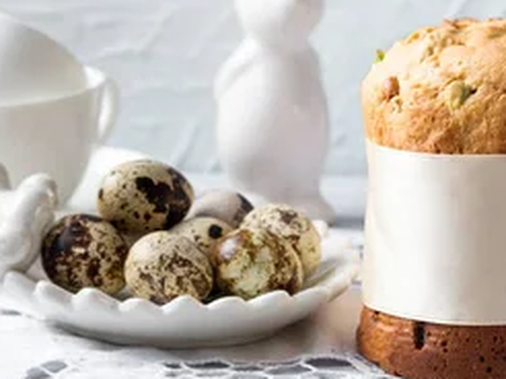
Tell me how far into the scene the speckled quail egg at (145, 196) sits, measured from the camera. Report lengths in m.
0.90
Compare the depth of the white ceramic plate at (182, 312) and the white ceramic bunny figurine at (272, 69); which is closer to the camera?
white ceramic plate
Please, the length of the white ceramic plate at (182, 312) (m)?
0.12
